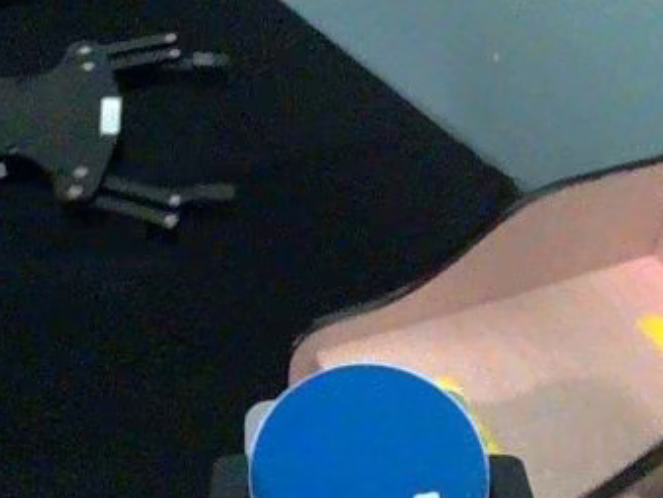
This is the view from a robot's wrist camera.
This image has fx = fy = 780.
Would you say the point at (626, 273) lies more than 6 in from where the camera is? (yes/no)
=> yes
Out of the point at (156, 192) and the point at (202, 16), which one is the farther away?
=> the point at (202, 16)
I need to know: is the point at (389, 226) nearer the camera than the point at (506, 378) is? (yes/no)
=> no
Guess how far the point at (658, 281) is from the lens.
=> 13.9 in
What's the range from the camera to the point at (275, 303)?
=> 18.0 in
